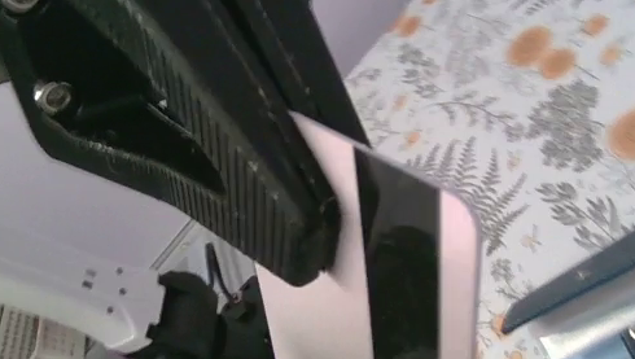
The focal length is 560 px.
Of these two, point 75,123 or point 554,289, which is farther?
point 554,289

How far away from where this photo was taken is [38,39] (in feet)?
0.307

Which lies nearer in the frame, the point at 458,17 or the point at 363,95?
the point at 458,17

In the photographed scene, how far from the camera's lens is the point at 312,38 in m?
0.071

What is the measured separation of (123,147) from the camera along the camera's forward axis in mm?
95

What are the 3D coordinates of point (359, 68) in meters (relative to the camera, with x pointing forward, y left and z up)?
(0.690, -0.050, 0.133)

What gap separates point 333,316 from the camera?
7.7cm

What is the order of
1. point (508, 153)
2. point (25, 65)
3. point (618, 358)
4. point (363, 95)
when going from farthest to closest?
point (363, 95)
point (508, 153)
point (618, 358)
point (25, 65)

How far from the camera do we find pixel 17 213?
739mm

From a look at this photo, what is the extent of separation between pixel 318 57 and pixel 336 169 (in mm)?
16

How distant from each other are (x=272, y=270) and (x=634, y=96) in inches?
16.30

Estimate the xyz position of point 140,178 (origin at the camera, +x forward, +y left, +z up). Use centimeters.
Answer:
(9.2, 2.9, 0.0)

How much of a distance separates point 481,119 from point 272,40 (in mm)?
463

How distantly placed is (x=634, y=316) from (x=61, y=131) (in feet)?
1.066

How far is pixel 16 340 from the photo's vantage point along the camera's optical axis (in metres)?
0.956

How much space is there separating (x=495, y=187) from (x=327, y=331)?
405 mm

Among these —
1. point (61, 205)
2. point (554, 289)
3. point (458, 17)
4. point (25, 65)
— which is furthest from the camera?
point (61, 205)

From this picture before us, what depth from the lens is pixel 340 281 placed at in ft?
0.235

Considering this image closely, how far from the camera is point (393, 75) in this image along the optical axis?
63.2cm

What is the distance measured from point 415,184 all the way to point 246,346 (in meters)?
0.507

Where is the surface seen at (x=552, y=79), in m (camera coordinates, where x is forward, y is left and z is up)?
(0.469, -0.193, 0.081)

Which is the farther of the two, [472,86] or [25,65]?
[472,86]

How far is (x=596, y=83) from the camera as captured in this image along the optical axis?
437 millimetres
